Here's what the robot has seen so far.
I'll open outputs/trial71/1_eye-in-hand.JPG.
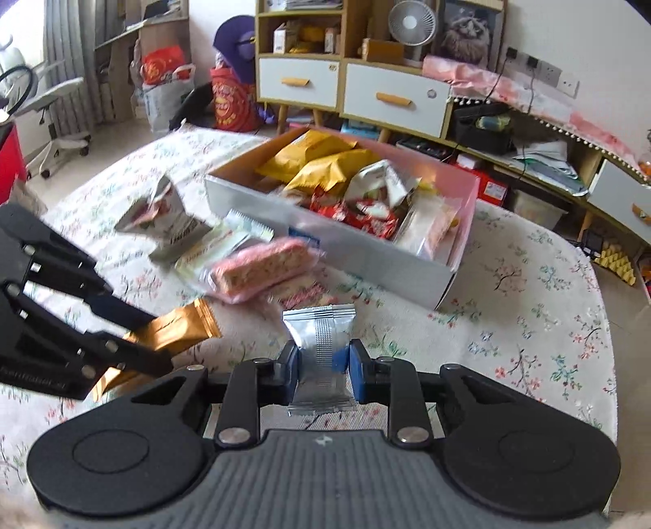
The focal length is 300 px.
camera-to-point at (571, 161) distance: 75 centimetres
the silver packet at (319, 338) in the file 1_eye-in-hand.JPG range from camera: 13 centimetres
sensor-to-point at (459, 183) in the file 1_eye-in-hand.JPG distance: 34 centimetres
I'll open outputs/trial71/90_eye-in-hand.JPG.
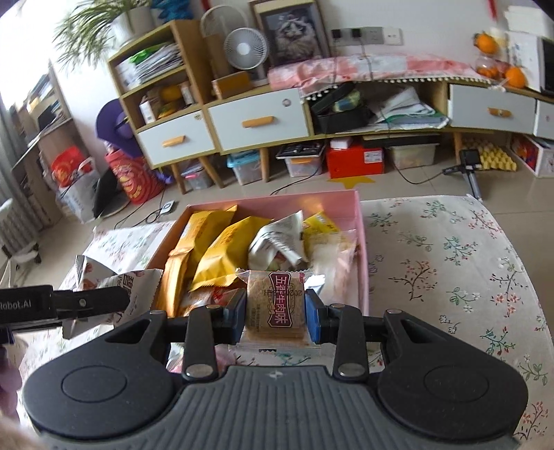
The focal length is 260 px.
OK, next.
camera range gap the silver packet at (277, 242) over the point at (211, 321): 17 centimetres
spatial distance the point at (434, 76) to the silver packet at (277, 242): 89 centimetres
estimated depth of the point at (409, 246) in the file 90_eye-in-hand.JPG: 28 centimetres
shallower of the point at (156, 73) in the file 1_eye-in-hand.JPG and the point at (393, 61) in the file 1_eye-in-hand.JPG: the point at (393, 61) in the file 1_eye-in-hand.JPG
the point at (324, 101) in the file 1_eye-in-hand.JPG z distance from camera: 101 centimetres
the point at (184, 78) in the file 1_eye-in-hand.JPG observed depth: 127 centimetres
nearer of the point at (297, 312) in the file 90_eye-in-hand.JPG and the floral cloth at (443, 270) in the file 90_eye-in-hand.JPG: the point at (297, 312) in the file 90_eye-in-hand.JPG
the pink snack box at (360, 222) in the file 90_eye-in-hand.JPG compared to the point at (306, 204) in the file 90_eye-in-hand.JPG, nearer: the pink snack box at (360, 222) in the file 90_eye-in-hand.JPG
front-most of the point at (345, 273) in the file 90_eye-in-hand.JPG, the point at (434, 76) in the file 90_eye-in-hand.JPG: the point at (345, 273) in the file 90_eye-in-hand.JPG
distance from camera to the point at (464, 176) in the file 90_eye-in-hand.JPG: 78 centimetres
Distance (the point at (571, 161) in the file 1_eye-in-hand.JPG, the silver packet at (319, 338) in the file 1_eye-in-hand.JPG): 116 centimetres
